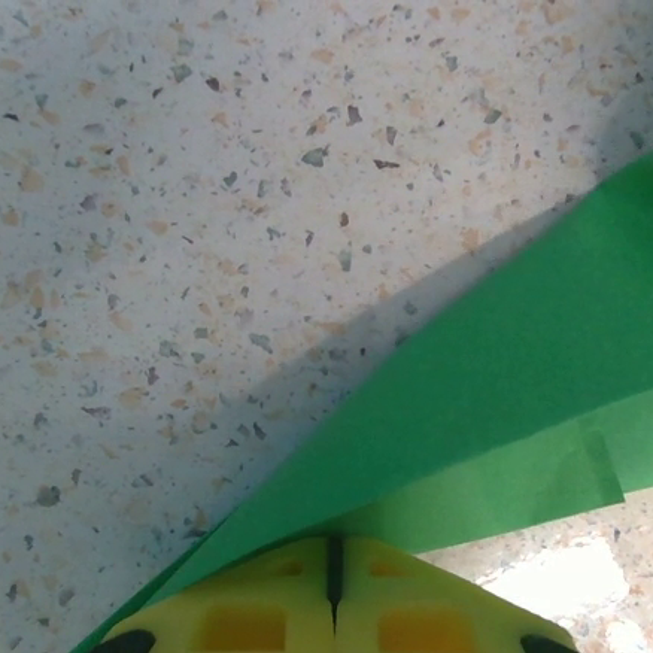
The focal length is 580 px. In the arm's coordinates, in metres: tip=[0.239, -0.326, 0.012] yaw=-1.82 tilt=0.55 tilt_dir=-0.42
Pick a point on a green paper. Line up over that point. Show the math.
Green paper: pixel (628, 358)
Spot straight below the gripper: (335, 567)
Error right in the image ≈ 0.044 m
Error up in the image ≈ 0.033 m
Image right, in the arm's axes = (cos(yaw), sin(yaw)) = (cos(-1.82), sin(-1.82)) = (-0.247, -0.969)
Image up, in the arm's axes = (-sin(yaw), cos(yaw)) = (0.969, -0.247)
Move = error right · image right + error up · image up = 0.044 · (-0.247, -0.969) + 0.033 · (0.969, -0.247) = (0.021, -0.051) m
New position = tip + move = (0.239, -0.326) + (0.021, -0.051) = (0.260, -0.377) m
Distance to move = √(0.021² + (-0.051)²) = 0.055 m
Lined up before the move (within 0.02 m)? 0.055 ≥ 0.02, so no
